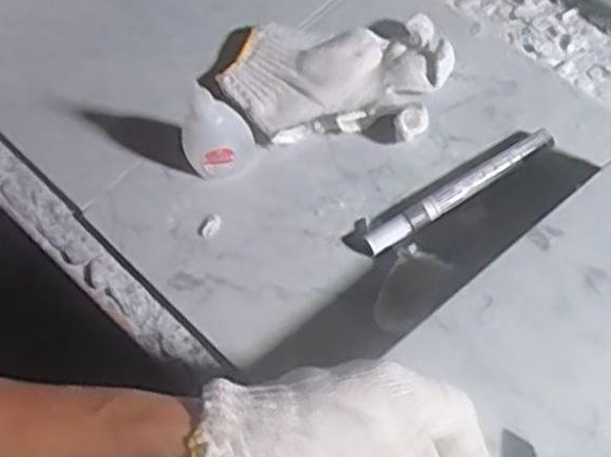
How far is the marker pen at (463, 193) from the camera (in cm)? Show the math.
Edge pixels: (358, 249), (552, 137)
True size across the line of sight ≈ 14.7 cm
Apparent size = √((552 - 358)² + (249 - 137)²) = 224 px
Focal length ≈ 770 px
Depth = focal length · true size / apparent size = 770 · 14.7 / 224 = 50.5 cm
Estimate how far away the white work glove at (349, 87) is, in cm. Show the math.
Edge pixels: (213, 81), (454, 66)
True size across the line of sight ≈ 17.1 cm
Apparent size = √((454 - 213)² + (81 - 66)²) = 241 px
Depth = focal length · true size / apparent size = 770 · 17.1 / 241 = 54.6 cm
